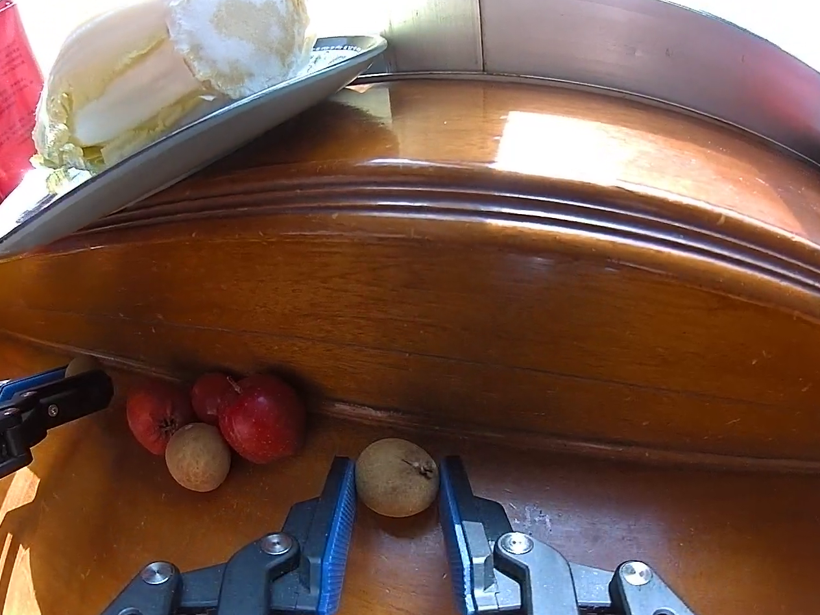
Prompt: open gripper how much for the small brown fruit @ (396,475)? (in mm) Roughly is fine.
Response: 24 millimeters

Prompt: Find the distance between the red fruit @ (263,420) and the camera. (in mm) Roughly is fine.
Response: 130 millimeters

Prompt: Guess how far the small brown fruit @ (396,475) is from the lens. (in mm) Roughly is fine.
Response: 109 millimeters

